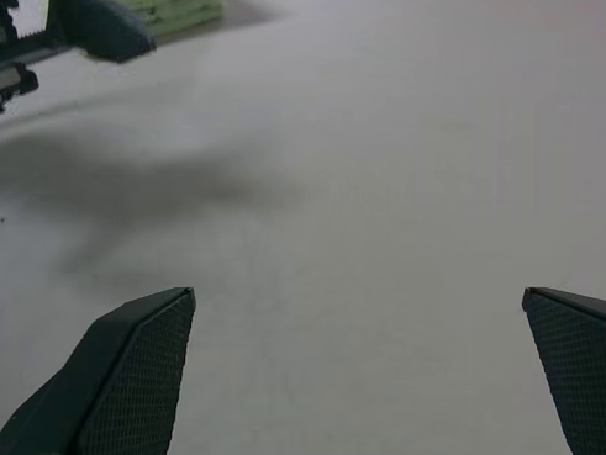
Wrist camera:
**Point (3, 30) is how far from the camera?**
24.9 cm.

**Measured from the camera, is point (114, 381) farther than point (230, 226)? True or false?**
False.

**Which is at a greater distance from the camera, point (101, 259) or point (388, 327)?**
Point (101, 259).

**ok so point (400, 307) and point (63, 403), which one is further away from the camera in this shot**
Point (400, 307).

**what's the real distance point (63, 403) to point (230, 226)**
19.5 cm.

